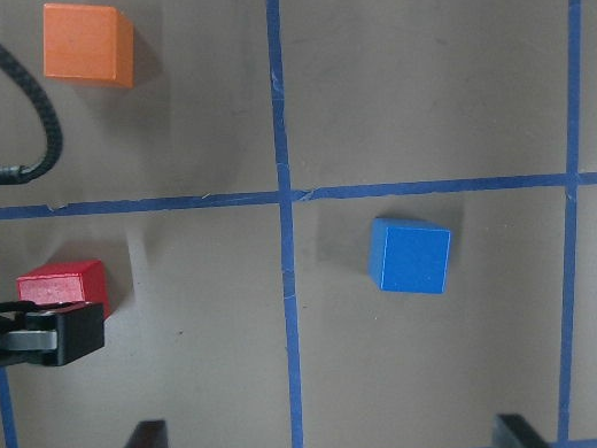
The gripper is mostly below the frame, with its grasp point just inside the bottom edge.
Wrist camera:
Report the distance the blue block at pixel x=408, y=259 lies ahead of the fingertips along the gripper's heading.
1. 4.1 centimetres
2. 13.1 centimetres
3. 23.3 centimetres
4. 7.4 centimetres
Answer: 3.
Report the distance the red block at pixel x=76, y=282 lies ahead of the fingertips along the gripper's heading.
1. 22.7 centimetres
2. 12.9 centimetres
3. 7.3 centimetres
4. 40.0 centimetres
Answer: 1.
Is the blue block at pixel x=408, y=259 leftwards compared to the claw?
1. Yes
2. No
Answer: 2.
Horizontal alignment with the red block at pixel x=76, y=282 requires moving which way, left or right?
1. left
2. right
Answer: 1.
